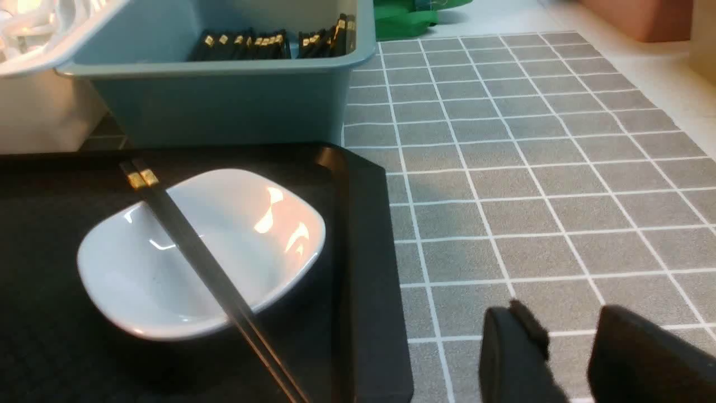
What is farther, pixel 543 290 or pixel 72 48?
pixel 72 48

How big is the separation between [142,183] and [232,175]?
0.185 ft

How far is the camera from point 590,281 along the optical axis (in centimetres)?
31.4

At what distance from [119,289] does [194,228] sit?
0.066m

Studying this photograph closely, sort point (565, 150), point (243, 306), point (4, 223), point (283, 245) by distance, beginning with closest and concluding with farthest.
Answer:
point (243, 306) → point (283, 245) → point (4, 223) → point (565, 150)

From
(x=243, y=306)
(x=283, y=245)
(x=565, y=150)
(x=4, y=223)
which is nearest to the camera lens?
(x=243, y=306)

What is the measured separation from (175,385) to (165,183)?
0.608 feet

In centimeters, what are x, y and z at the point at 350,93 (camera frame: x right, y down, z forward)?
(-1.8, -12.0, 51.9)

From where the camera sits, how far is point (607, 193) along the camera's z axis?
379 mm

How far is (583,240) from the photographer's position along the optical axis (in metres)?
0.342

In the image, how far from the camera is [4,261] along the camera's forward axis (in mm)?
334

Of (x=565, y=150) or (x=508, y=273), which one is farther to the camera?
(x=565, y=150)

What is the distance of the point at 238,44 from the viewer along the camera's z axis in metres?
0.568

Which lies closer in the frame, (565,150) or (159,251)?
(159,251)

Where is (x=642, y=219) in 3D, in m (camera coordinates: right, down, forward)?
(0.191, 0.006, 0.356)

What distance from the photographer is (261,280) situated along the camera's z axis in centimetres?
30.7

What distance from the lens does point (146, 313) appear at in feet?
0.892

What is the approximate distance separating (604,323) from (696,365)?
19 millimetres

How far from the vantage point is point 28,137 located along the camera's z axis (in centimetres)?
40.7

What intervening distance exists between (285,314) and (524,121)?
0.971 feet

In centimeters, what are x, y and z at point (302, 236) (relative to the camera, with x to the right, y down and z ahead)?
(-3.9, 1.5, 29.9)

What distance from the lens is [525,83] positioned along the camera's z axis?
52.3 cm

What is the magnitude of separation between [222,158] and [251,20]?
0.261m
